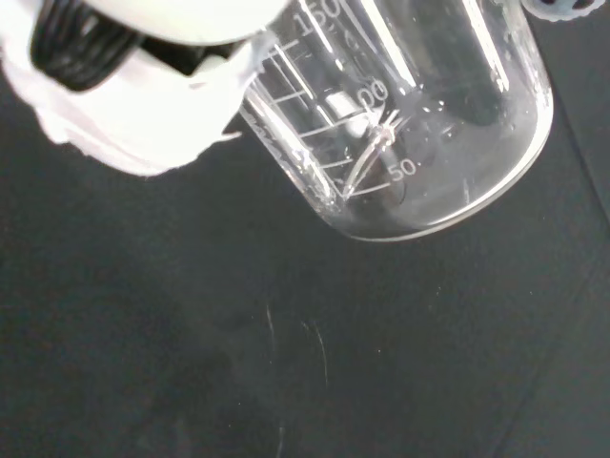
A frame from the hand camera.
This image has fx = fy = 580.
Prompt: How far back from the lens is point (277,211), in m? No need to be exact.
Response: about 0.29 metres

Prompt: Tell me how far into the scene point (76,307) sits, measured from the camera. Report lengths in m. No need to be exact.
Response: about 0.23 metres

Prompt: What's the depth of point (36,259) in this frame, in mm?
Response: about 222 millimetres

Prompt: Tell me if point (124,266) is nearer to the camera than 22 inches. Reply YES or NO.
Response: YES

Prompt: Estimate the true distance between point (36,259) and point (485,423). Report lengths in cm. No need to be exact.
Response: about 31 centimetres

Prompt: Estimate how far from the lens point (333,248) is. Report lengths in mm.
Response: about 317 millimetres

